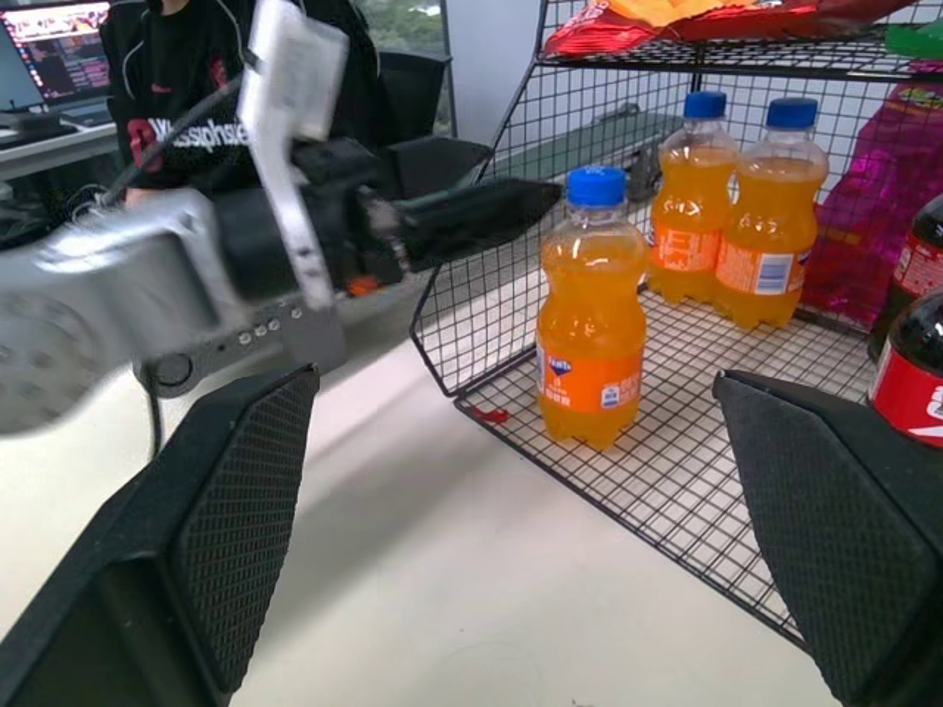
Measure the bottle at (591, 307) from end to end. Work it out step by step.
Physical span ≈ 15.6 cm
Endpoints: (589, 442), (594, 167)
Apparent span = √((594 - 589)² + (442 - 167)²) = 275 px
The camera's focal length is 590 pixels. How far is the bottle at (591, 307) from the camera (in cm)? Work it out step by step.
Depth = focal length · physical span / apparent span = 590 · 15.6 / 275 = 33.5 cm
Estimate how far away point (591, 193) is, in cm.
28.5
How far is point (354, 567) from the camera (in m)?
0.30
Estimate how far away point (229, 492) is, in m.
0.07
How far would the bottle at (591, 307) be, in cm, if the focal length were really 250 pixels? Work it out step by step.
Depth = focal length · physical span / apparent span = 250 · 15.6 / 275 = 14.2 cm
